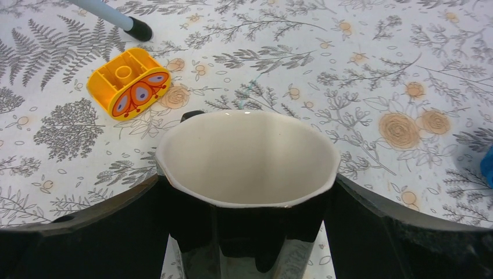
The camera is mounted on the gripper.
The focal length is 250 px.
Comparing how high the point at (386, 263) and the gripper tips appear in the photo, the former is lower.
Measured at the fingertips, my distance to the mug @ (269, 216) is 6 cm.
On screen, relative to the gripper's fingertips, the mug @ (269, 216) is lower.
